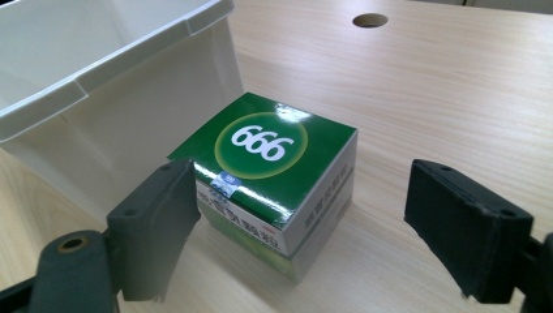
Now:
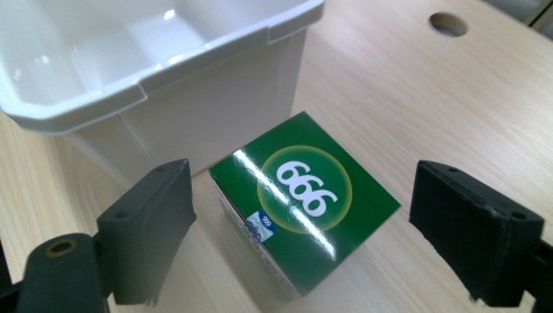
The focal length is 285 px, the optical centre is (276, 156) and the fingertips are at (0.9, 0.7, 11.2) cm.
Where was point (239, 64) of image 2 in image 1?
[172, 61]
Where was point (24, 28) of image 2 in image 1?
out of view
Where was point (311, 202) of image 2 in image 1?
[269, 151]
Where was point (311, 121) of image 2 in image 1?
[257, 96]
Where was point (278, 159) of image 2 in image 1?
[230, 130]
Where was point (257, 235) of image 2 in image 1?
[223, 193]
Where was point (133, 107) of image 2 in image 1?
[77, 107]
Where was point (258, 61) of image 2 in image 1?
[191, 57]
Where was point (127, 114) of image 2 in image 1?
[72, 116]
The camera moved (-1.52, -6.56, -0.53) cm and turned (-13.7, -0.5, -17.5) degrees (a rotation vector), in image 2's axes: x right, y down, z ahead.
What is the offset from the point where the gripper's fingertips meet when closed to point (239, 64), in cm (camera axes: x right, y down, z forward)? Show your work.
In image 1: (172, 61)
Lens distortion: small
With the camera's turn undone = (172, 61) rotated by (13.7, 0.5, 17.5) degrees = (210, -53)
Disparity in y = -53 − 64 = -117 px
Pixels from centre = -53 − 156 = -209 px
Depth = (focal length × move down − pixels from centre × move ahead) / disparity = (285 × (-6.56) − (-209) × (-0.53)) / (-117) = (-1869.6 − 110.77) / (-117) = -1980.37 / (-117) = 16.9 cm
Right of the camera = (x − centre x) × depth / focal length = (239 − 276) × 16.9 / 285 = -2.2 cm
Down from the camera = (y − centre y) × depth / focal length = (64 − 156) × 16.9 / 285 = -5.5 cm
Offset = (right, down, depth) − fingertips = (-2.2, -5.5, 16.9) − (0.9, 0.7, 11.2) = (-3.1, -6.2, 5.7) cm
Between the fingers? no
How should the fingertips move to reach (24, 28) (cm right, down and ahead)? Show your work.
In image 1: out of view, so can't triangulate
Depth by eye ≈ 22.7 cm
Right of the camera ≈ -20.3 cm
Down from the camera ≈ -10.3 cm
Offset = (right, down, depth) − fingertips = (-20.3, -10.3, 22.7) − (0.9, 0.7, 11.2) = (-21.2, -11.0, 11.5) cm
Between the fingers? no
